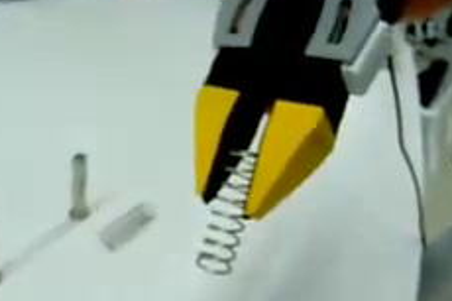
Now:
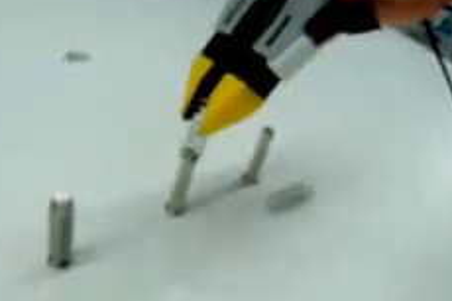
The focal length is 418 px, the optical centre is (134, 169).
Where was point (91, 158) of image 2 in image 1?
out of view
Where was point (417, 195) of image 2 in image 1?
hidden
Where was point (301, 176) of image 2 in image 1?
[143, 191]
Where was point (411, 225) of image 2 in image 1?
[287, 212]
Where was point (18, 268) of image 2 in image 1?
out of view
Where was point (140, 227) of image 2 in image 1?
out of view
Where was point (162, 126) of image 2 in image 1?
out of view
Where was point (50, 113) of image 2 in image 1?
out of view
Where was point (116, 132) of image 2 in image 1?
out of view
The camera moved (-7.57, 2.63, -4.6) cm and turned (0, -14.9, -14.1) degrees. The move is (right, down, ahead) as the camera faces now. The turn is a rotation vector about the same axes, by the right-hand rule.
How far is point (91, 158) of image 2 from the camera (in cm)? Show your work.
Match in image 1: out of view, so can't triangulate
Estimated depth ≈ 38.1 cm
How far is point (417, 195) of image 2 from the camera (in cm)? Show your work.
Match in image 1: hidden, so can't triangulate
Estimated depth ≈ 42.8 cm
